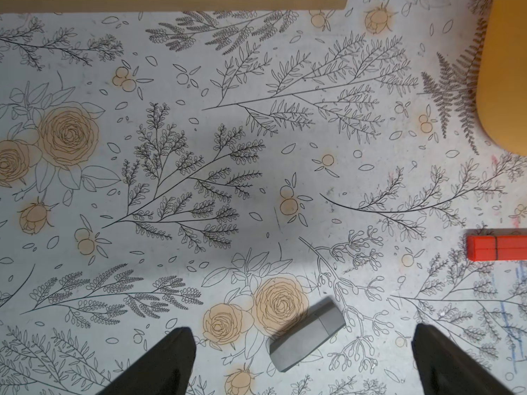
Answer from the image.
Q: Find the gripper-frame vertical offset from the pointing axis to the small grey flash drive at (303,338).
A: 60 mm down
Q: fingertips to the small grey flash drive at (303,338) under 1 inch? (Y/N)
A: N
